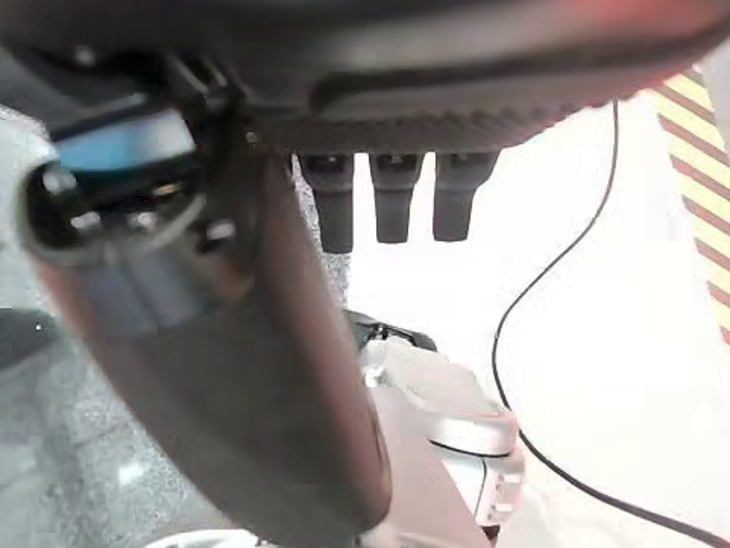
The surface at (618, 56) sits 4.7 cm from the camera.
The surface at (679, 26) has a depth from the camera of 4.5 cm.
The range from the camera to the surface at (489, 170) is 13.2 cm.
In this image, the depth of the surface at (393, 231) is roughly 17.4 cm.
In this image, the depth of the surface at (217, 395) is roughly 5.8 cm.
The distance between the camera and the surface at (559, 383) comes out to 71.6 cm.
